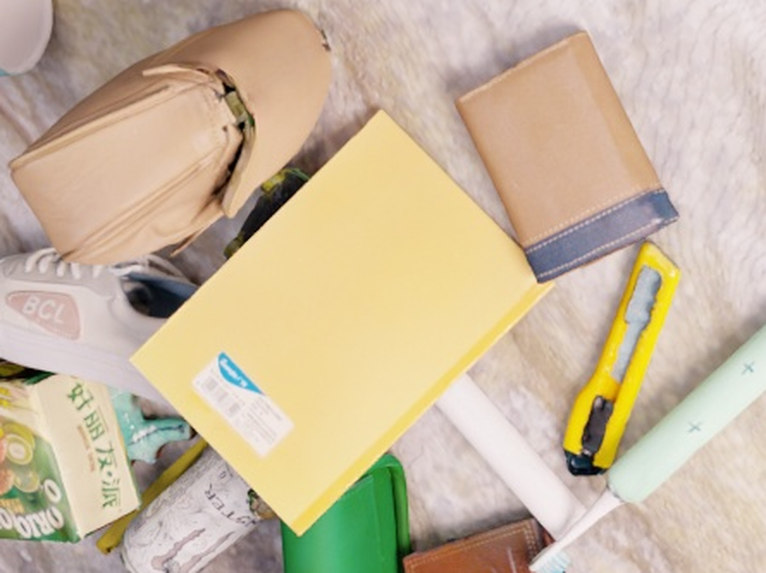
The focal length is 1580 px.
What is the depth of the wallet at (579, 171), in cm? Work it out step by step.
Edges: (516, 64), (612, 253)
Actual span ≈ 11.5 cm
Apparent span = sqrt((612 - 516)^2 + (253 - 64)^2) = 212 px
Depth = focal length * actual span / apparent span = 1580 * 11.5 / 212 = 85.7 cm
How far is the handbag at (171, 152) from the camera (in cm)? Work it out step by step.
Edges: (40, 226), (329, 47)
Actual span ≈ 18.7 cm
Apparent span = sqrt((329 - 40)^2 + (226 - 47)^2) = 340 px
Depth = focal length * actual span / apparent span = 1580 * 18.7 / 340 = 86.9 cm
